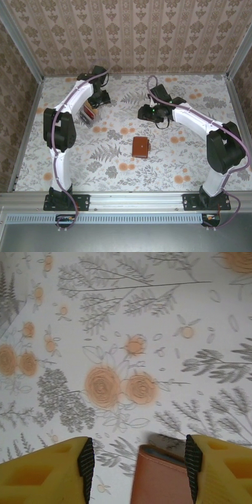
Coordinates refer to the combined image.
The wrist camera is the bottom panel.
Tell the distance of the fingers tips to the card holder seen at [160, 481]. approx. 12.5cm
